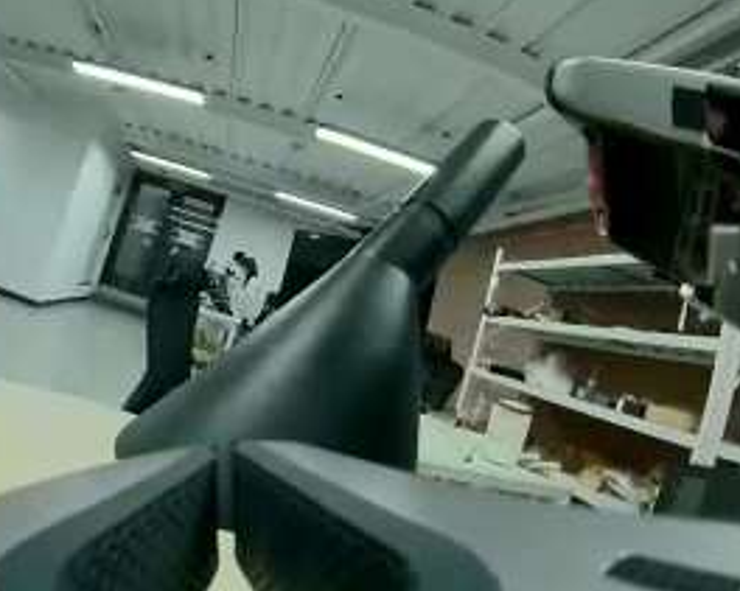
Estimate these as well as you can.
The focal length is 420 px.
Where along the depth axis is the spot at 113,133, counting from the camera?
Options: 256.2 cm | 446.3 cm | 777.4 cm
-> 446.3 cm
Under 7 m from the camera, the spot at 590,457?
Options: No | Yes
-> Yes
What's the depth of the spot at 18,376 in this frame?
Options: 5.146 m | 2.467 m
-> 2.467 m
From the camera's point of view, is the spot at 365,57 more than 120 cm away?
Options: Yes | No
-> Yes
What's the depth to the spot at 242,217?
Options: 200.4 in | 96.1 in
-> 200.4 in
